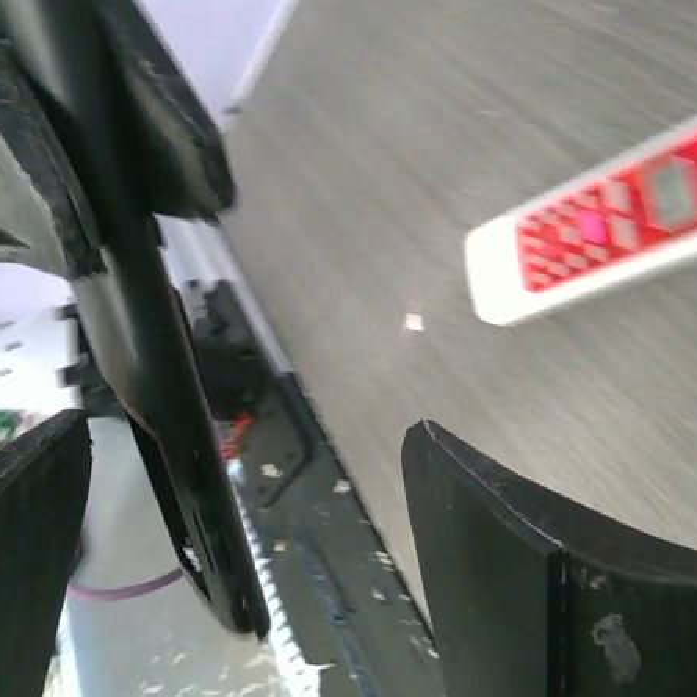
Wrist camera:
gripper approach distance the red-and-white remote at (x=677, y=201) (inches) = 5.6
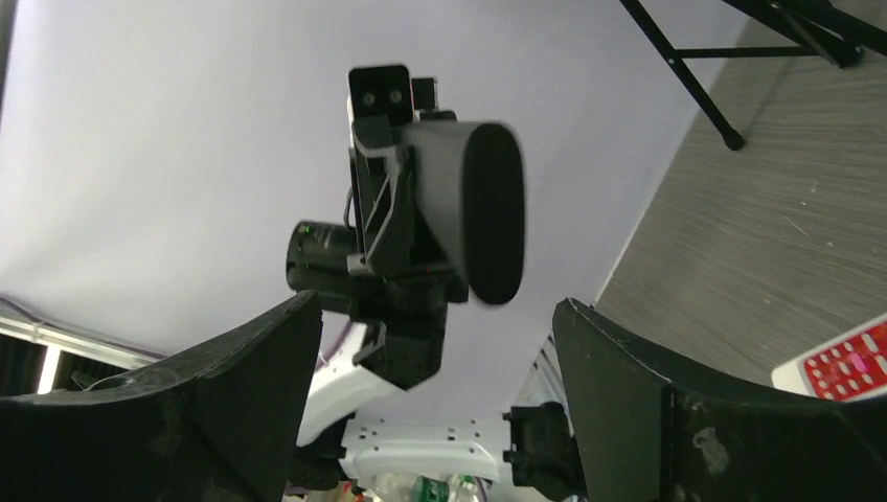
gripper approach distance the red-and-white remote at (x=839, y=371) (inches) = 2.6
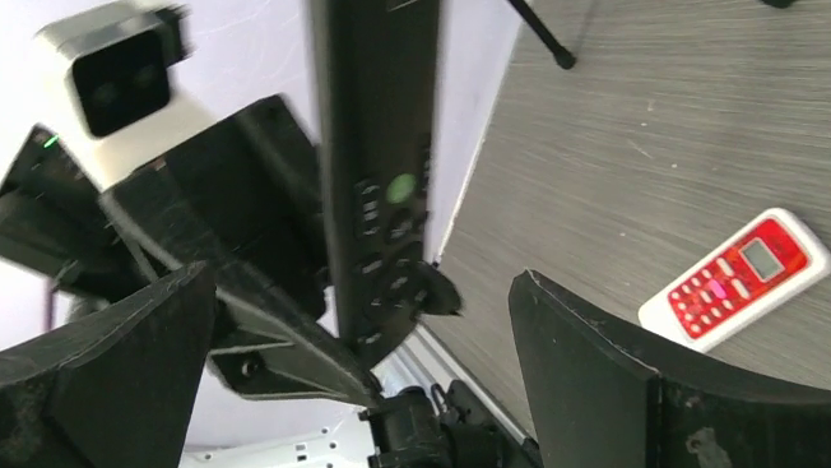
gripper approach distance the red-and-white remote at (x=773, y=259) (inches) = 5.0
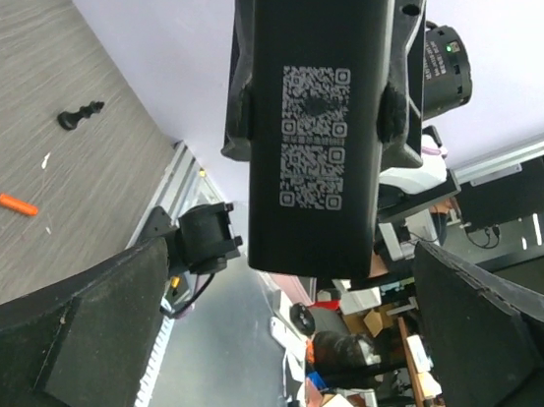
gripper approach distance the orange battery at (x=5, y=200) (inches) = 7.3
